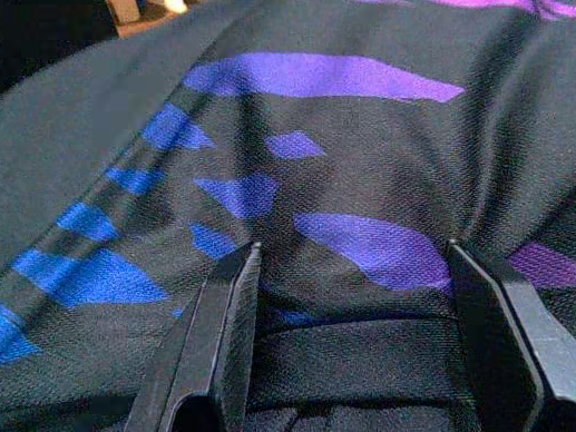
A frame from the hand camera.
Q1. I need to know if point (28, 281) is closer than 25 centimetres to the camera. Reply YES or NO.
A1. YES

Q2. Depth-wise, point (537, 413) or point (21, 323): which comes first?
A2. Point (537, 413)

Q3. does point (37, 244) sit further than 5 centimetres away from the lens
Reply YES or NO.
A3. YES

